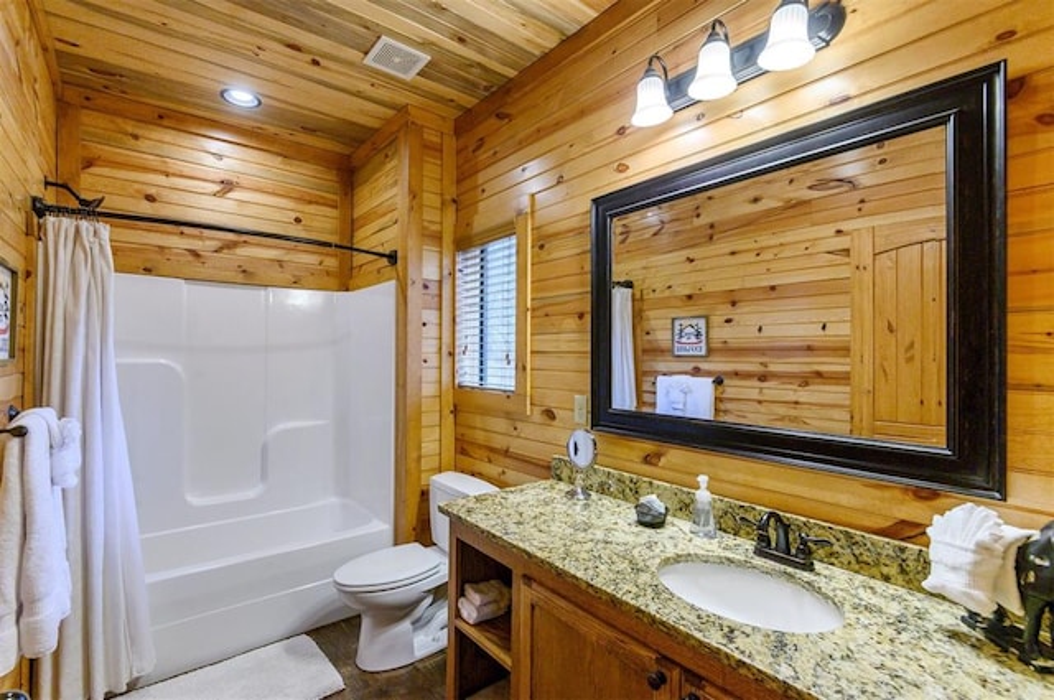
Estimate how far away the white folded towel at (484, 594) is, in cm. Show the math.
Endpoints: (463, 594), (510, 590)
Actual size ≈ 16.1 cm
Size in pixels = √((510 - 463)² + (594 - 590)²) = 47 px
Focal length ≈ 500 px
Distance = focal length · actual size / size in pixels = 500 · 16.1 / 47 = 171.3 cm
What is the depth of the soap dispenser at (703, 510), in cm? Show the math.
Endpoints: (707, 475), (700, 537)
Actual size ≈ 18.5 cm
Size in pixels = √((707 - 700)² + (537 - 475)²) = 62 px
Distance = focal length · actual size / size in pixels = 500 · 18.5 / 62 = 149.2 cm
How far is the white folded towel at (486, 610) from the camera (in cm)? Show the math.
Endpoints: (457, 605), (507, 611)
Actual size ≈ 16.7 cm
Size in pixels = √((507 - 457)² + (611 - 605)²) = 50 px
Distance = focal length · actual size / size in pixels = 500 · 16.7 / 50 = 167.0 cm
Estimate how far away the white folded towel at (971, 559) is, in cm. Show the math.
Endpoints: (926, 531), (1035, 531)
Actual size ≈ 20.3 cm
Size in pixels = 1035 - 926 = 109 px
Distance = focal length · actual size / size in pixels = 500 · 20.3 / 109 = 93.1 cm
